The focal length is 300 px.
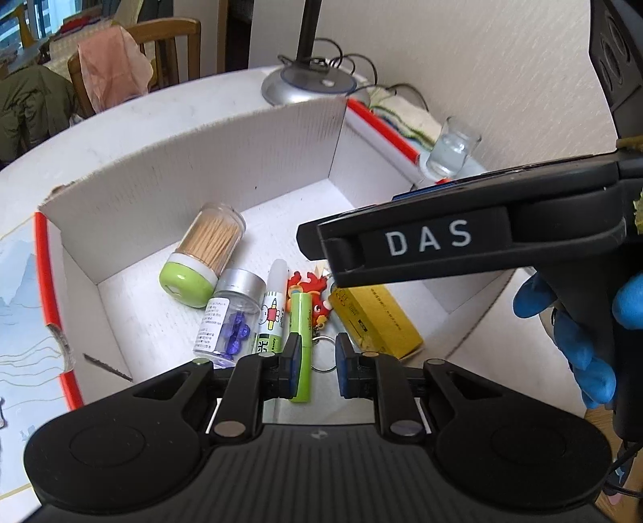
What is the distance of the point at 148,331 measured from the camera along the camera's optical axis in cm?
22.1

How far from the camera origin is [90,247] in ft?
0.64

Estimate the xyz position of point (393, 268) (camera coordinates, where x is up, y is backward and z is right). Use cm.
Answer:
(0.0, -8.3, 2.1)

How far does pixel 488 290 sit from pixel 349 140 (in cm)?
19.2

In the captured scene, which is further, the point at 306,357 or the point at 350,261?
the point at 306,357

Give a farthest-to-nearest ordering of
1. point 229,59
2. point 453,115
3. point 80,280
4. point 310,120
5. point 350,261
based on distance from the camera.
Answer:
point 229,59 → point 453,115 → point 310,120 → point 80,280 → point 350,261

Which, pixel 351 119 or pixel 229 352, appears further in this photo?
pixel 351 119

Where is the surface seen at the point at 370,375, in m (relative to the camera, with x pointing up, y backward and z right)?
(-0.038, -0.101, 0.018)

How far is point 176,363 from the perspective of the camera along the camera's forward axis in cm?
21.4

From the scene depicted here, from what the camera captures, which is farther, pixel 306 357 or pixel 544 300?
pixel 306 357

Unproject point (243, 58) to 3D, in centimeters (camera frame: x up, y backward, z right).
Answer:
(179.9, -206.3, -64.2)

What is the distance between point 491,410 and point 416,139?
1.515 ft

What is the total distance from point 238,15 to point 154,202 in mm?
3427

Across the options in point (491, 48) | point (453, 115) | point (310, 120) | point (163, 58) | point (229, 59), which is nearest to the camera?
point (310, 120)

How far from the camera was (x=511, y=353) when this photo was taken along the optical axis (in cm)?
27.2

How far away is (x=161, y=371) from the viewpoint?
0.21 metres

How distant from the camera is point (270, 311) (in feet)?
0.75

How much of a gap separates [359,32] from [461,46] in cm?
25.8

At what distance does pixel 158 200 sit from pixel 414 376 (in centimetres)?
22.5

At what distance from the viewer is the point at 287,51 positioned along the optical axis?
2.440ft

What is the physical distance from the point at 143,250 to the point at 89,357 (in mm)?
129

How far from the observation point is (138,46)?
651 mm

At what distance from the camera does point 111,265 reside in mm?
226
